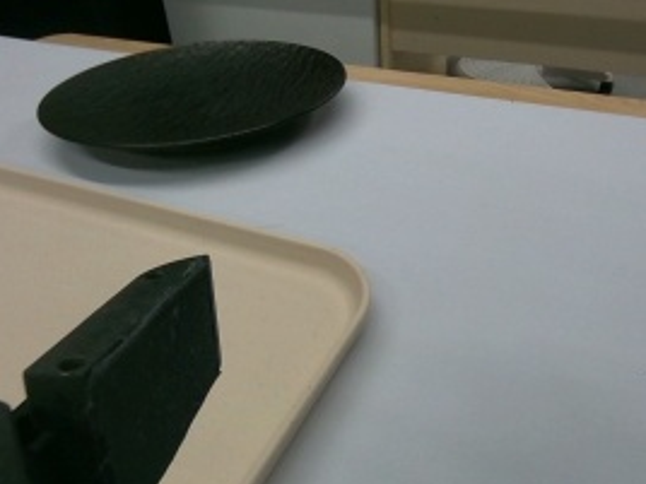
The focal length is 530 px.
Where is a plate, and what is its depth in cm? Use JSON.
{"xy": [191, 92], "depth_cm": 40.2}
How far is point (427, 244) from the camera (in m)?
0.255
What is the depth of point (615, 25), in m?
1.307
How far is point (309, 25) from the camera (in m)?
1.514
